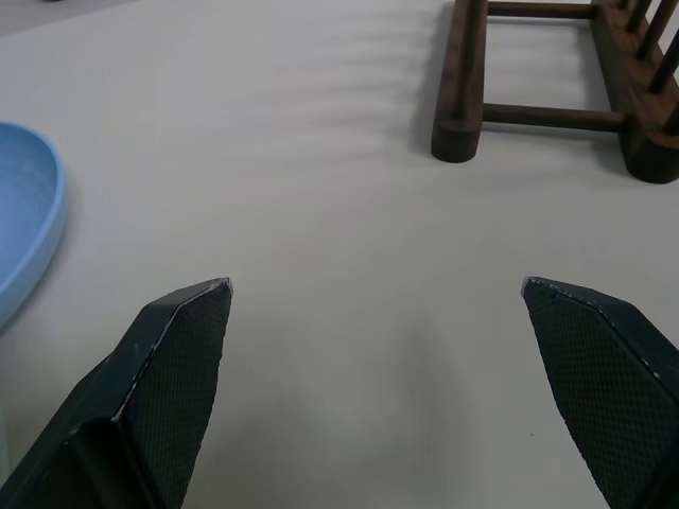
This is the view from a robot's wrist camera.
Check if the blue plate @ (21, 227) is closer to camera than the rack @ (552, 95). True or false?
true
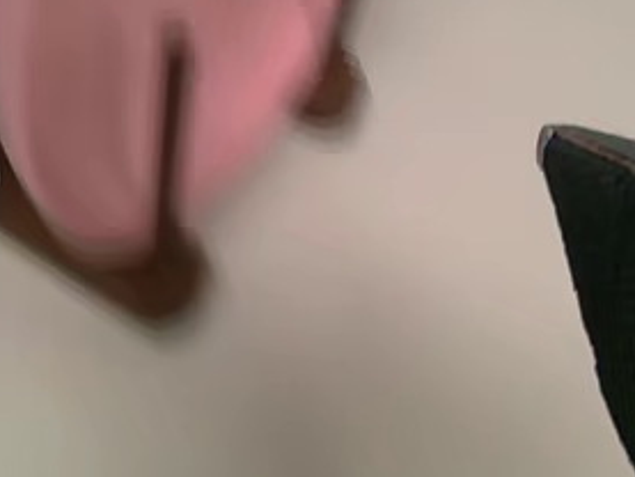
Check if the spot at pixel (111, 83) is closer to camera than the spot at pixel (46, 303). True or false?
true
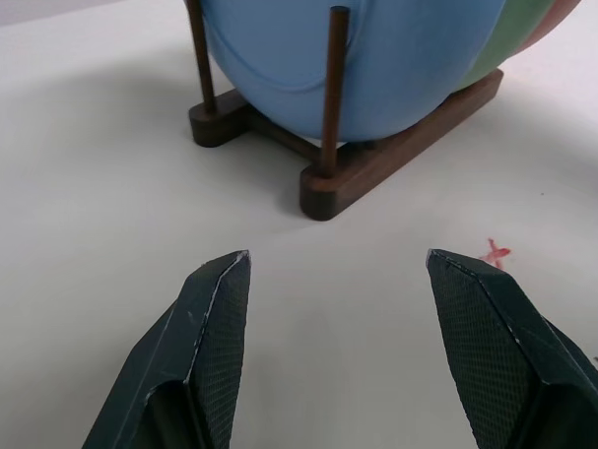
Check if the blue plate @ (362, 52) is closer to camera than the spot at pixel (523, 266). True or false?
true
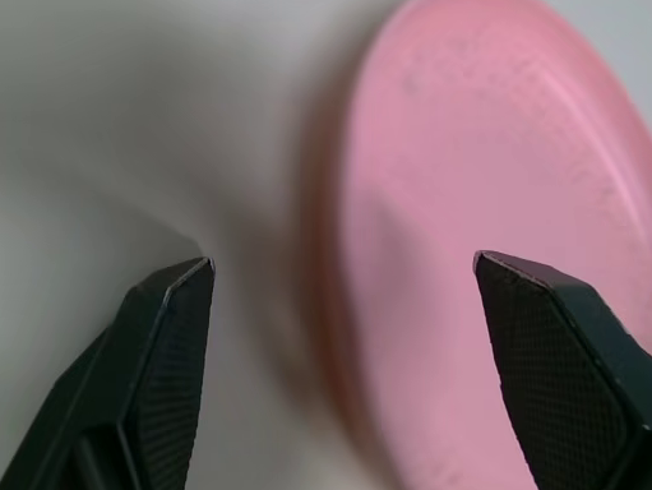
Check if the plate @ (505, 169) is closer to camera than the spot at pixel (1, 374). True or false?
false
